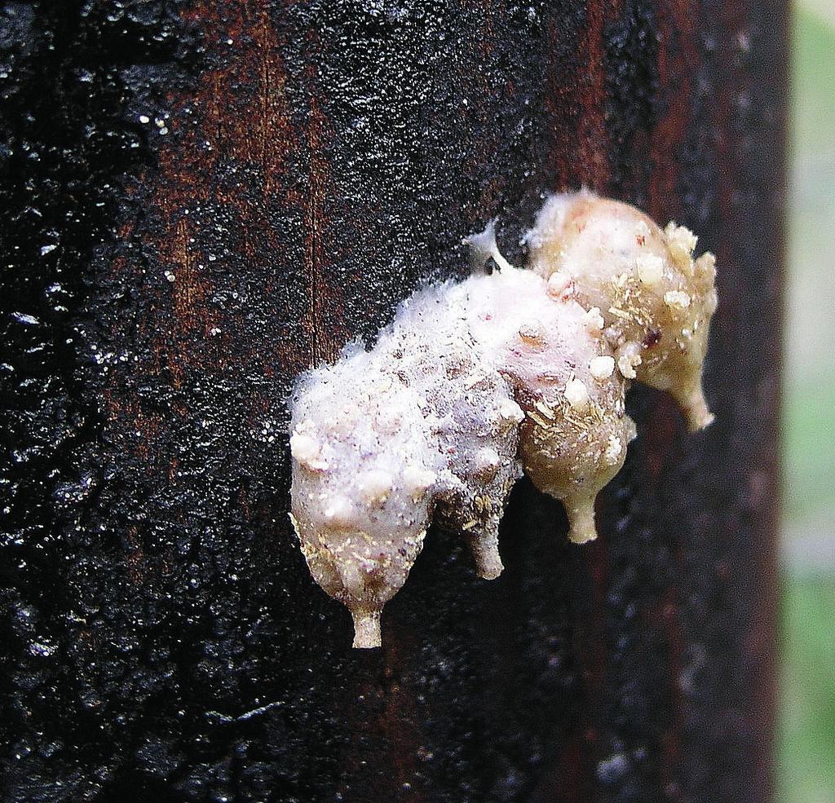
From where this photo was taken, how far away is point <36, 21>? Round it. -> Around 9 cm.
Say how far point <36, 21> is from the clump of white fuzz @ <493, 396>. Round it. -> My estimate is 4 cm.
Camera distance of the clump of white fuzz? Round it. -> Approximately 10 cm.
